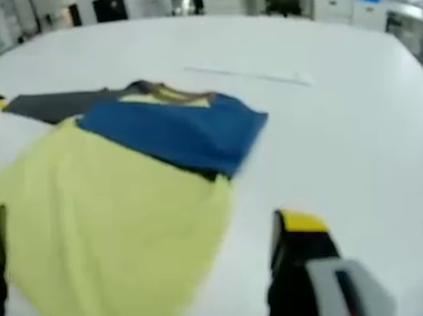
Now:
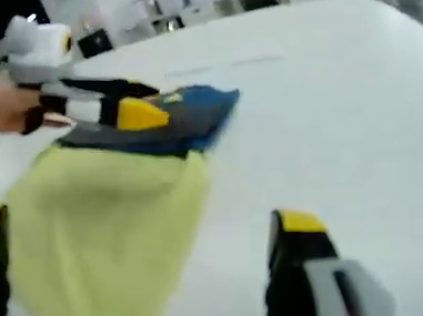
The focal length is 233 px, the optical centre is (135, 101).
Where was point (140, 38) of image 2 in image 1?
[158, 13]
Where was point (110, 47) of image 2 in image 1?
[125, 15]
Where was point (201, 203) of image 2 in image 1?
[221, 229]
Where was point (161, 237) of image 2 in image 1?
[181, 257]
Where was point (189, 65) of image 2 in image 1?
[215, 64]
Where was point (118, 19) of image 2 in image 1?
out of view
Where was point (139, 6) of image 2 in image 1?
out of view
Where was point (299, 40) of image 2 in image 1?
[327, 70]
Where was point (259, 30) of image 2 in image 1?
[288, 44]
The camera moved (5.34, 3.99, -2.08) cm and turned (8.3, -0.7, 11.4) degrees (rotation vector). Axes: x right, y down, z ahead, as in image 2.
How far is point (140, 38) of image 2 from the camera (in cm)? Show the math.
Same point in image 1: (158, 13)
Lens distortion: too large to triangulate
Depth ≈ 303.0 cm
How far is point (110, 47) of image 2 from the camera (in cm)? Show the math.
Same point in image 1: (125, 15)
Lens distortion: too large to triangulate
Depth ≈ 285.4 cm
